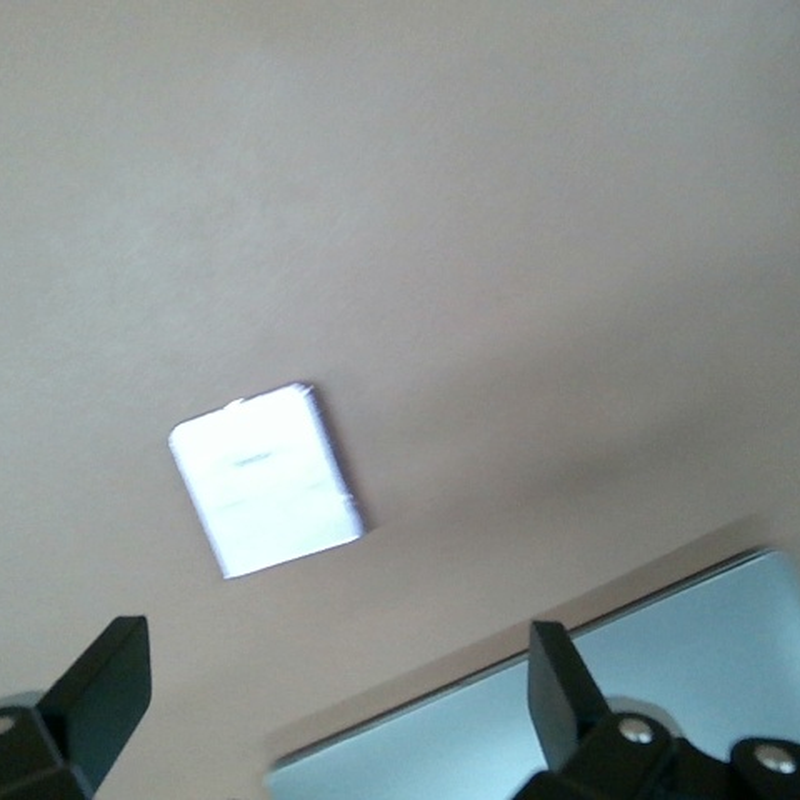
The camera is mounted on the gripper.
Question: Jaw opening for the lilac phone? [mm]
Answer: 79 mm.

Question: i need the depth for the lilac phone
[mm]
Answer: 334 mm.

